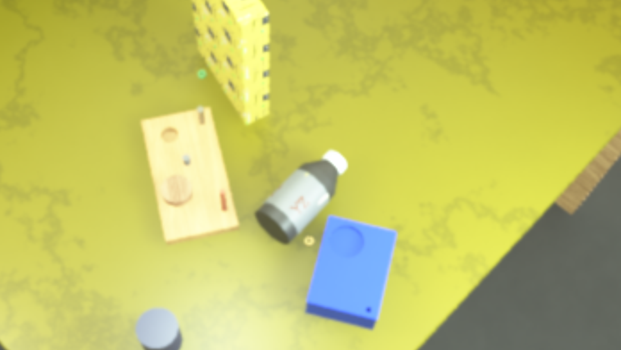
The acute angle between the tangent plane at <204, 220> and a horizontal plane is 0°.
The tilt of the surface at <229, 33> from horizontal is 90°.
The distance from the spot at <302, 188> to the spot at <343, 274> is 12 centimetres.
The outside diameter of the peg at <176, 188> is 4 centimetres.
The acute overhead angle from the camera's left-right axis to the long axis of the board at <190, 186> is 75°.
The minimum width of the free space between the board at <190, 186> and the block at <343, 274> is 11 centimetres.
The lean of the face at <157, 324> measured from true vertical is 90°.
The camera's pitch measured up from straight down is 29°.
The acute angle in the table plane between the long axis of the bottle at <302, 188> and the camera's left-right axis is 50°.
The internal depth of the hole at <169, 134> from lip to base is 1 centimetre.
